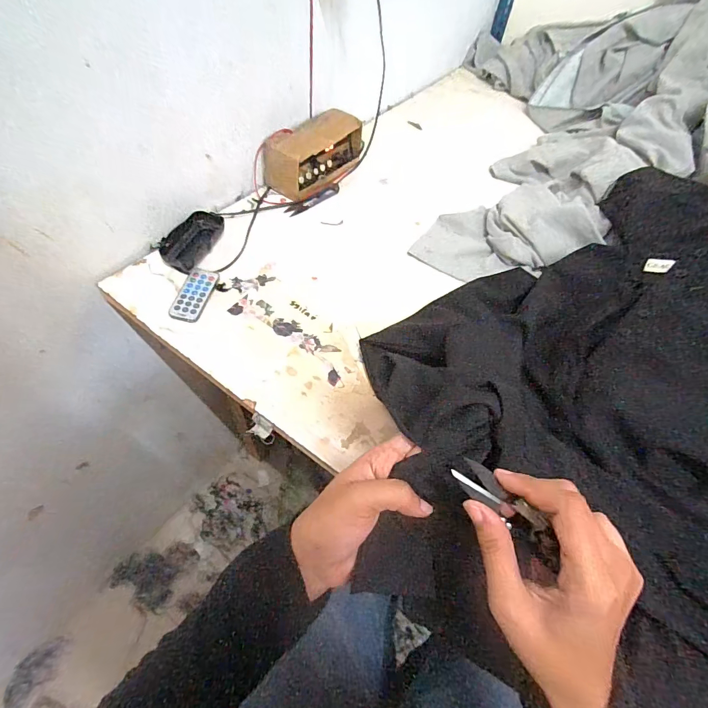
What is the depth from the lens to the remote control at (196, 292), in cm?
53.4
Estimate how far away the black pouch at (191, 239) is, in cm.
58.4
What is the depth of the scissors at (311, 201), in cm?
66.9
